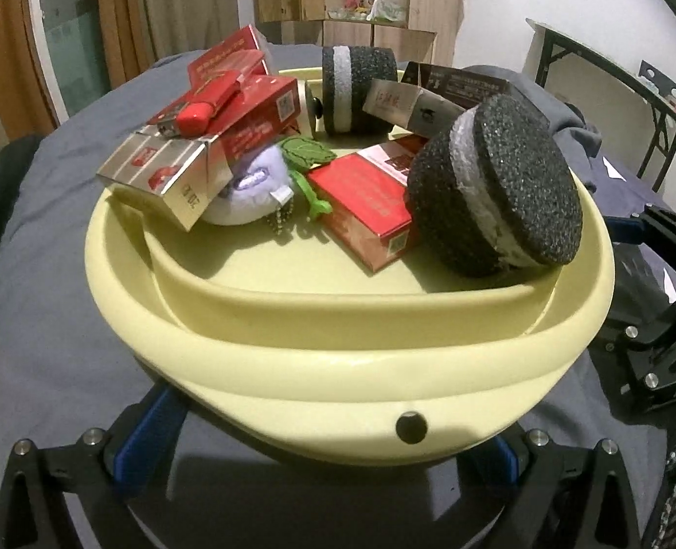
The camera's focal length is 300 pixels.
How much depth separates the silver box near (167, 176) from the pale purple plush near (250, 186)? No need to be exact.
27mm
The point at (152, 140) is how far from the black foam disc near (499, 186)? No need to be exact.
131mm
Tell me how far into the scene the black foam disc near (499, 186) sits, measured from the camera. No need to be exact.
78mm
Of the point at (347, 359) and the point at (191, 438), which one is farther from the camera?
the point at (191, 438)
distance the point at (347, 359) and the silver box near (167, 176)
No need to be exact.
84mm
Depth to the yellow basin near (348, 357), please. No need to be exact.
63mm
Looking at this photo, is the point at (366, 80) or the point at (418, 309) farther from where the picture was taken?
the point at (366, 80)
